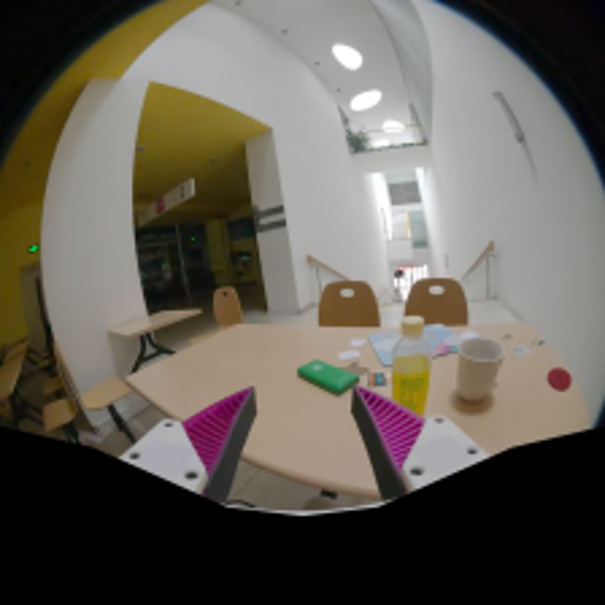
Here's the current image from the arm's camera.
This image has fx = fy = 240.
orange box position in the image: Orange box not visible.
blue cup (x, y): Not visible.
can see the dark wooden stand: False.
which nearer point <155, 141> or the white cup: The white cup.
